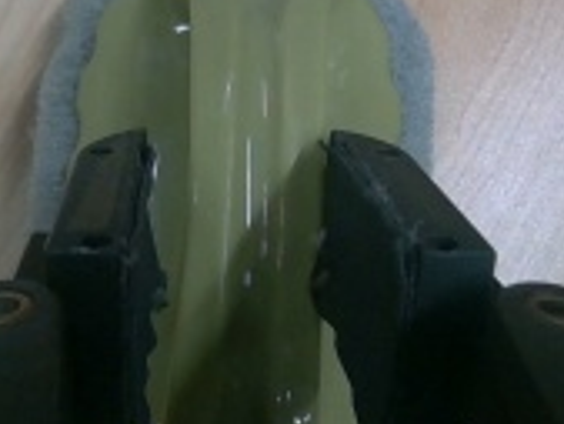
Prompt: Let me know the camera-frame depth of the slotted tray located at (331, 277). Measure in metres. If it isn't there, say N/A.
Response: N/A

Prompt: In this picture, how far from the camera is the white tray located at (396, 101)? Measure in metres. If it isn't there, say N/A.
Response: N/A

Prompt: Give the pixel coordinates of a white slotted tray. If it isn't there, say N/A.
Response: N/A

